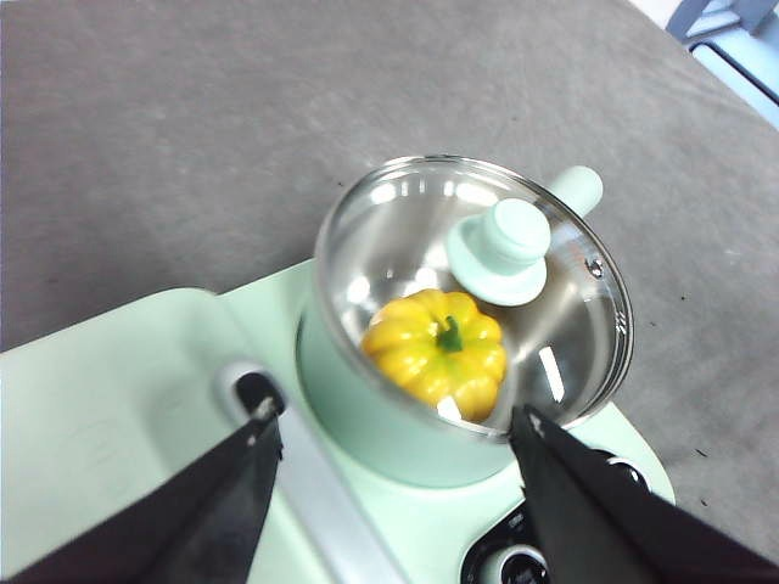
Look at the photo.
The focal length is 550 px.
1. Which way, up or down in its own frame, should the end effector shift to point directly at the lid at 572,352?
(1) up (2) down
2
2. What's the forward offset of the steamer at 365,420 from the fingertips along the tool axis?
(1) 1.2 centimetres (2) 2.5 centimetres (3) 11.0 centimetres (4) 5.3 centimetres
3
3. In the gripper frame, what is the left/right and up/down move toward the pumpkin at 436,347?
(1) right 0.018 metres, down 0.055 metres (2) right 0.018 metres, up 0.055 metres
1
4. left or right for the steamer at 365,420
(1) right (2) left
2
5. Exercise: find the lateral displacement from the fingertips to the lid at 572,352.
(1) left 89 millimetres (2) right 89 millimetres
2
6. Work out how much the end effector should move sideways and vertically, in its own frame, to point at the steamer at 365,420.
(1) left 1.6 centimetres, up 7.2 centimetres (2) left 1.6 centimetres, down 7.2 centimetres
2
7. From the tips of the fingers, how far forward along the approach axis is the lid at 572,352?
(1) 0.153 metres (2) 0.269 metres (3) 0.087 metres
1
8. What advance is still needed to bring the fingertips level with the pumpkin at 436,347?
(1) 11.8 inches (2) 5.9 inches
2
